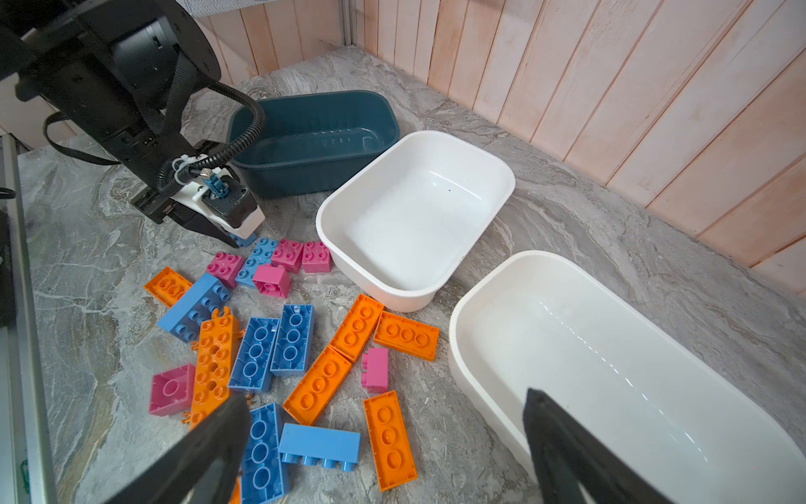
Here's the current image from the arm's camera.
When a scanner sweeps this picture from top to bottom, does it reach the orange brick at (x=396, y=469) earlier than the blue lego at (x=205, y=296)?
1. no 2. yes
1. no

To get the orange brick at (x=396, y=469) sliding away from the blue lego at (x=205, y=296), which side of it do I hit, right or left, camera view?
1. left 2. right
1. left

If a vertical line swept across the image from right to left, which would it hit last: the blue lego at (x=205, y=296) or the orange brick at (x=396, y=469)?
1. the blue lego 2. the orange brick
1. the blue lego

